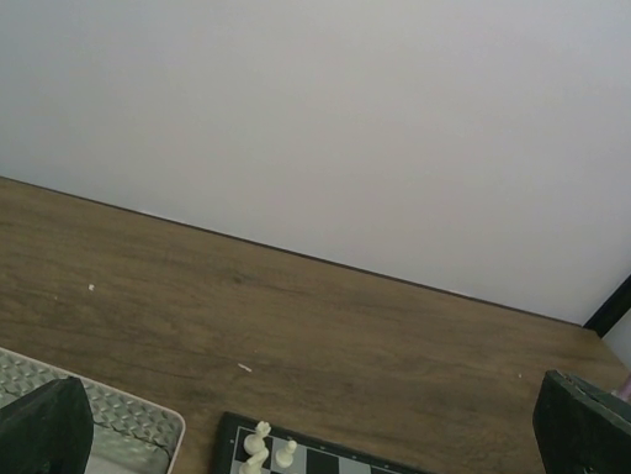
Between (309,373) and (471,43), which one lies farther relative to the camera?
(471,43)

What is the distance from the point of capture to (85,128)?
1.986ft

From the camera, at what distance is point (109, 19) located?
54.3 cm

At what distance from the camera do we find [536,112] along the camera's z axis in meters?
0.704

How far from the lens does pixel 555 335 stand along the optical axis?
0.862 meters

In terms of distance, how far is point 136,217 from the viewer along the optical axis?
0.637 metres

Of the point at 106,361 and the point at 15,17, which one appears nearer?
the point at 106,361

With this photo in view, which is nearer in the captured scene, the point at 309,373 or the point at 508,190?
the point at 309,373

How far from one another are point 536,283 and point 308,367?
55.2 cm

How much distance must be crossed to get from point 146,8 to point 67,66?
4.66 inches

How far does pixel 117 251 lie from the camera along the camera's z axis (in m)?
0.567

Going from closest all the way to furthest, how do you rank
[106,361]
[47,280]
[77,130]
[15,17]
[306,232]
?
1. [106,361]
2. [47,280]
3. [15,17]
4. [77,130]
5. [306,232]

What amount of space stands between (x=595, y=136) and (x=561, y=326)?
1.186ft

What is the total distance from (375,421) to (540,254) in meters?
0.508

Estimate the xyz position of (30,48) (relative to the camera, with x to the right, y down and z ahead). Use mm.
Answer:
(-330, -217, 545)

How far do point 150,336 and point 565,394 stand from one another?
1.496ft

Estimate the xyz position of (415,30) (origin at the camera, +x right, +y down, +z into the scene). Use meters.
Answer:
(0.128, -0.263, 0.609)

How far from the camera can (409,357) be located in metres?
0.633

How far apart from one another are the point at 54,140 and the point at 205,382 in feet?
1.227

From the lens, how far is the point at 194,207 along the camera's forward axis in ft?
2.269

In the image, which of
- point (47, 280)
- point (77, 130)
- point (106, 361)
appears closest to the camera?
point (106, 361)

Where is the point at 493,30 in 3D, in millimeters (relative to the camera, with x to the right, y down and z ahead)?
(233, -270, 626)

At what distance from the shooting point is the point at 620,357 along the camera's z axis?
0.936m
